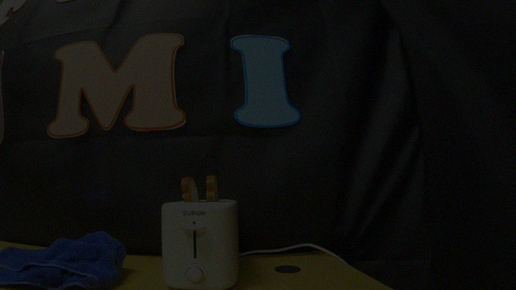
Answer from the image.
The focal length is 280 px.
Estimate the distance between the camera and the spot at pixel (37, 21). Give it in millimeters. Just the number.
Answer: 631
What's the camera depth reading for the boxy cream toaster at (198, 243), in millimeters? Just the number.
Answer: 401
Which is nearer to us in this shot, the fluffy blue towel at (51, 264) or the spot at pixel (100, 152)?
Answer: fluffy blue towel at (51, 264)
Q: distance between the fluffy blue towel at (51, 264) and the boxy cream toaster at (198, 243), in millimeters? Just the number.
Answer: 269
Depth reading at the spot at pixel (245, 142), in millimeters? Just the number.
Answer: 693
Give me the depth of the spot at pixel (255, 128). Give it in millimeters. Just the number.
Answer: 702
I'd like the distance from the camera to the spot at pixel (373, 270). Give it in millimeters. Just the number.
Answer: 639
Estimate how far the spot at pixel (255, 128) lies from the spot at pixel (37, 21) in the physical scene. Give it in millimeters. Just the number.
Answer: 887
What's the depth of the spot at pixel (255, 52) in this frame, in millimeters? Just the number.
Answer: 746
